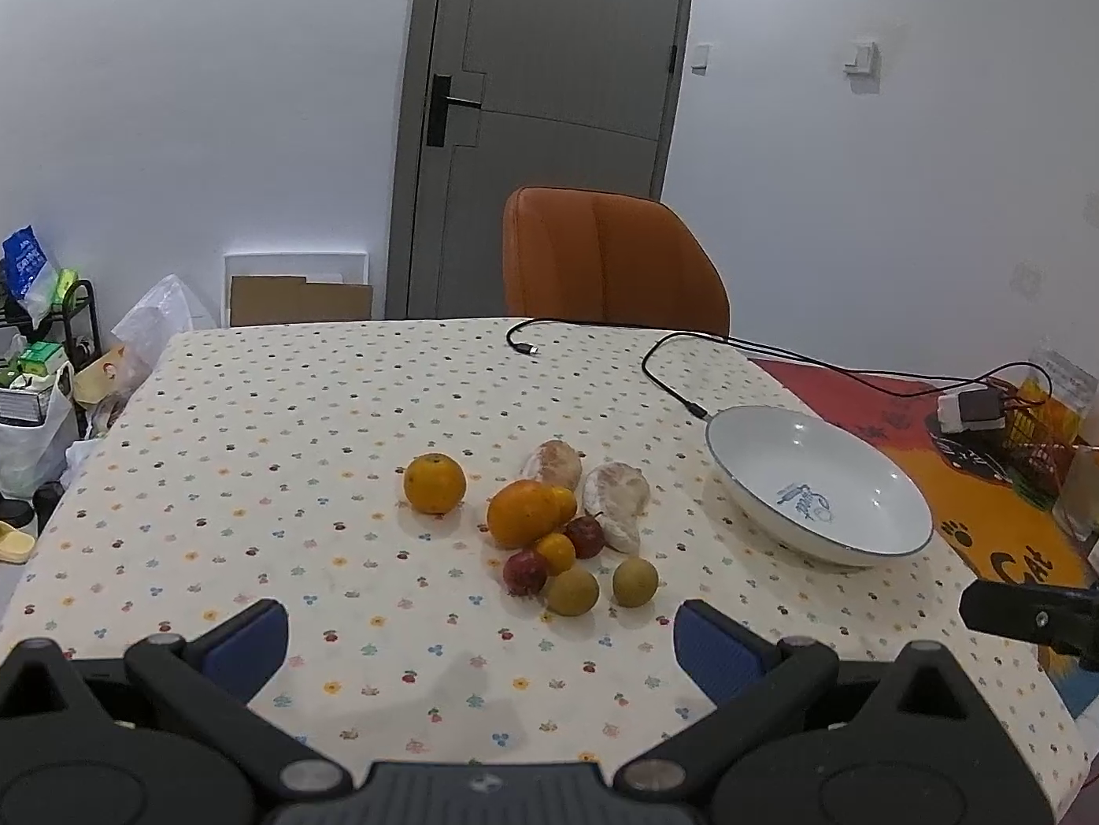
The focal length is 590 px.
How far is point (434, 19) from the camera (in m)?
1.358
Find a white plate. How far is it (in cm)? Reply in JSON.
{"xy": [829, 496], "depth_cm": 43.9}
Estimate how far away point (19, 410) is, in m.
1.285
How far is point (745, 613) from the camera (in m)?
0.320
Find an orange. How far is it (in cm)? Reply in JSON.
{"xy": [435, 484], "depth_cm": 36.0}
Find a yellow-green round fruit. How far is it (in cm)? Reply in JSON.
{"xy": [637, 581], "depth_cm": 31.6}
